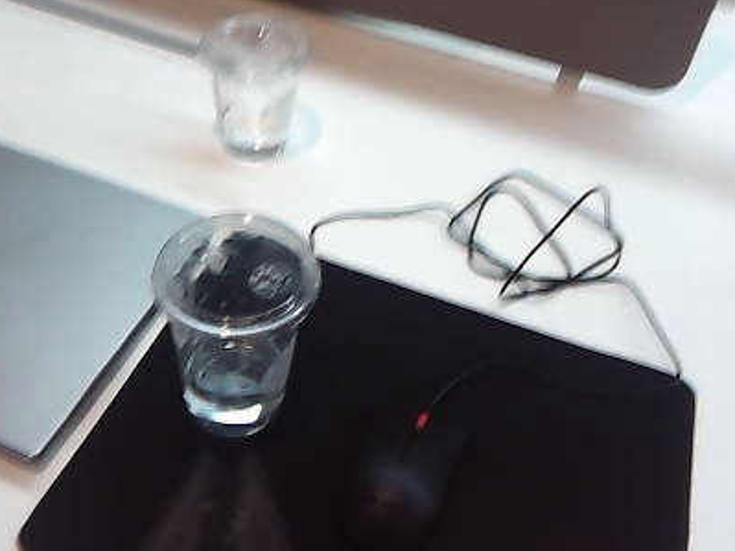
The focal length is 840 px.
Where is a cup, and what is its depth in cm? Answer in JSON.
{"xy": [236, 277], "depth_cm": 48.2}
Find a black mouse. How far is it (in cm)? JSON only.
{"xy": [396, 489], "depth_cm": 48.4}
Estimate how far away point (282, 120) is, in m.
0.730
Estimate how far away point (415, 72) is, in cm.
87.7
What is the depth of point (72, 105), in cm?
79.6
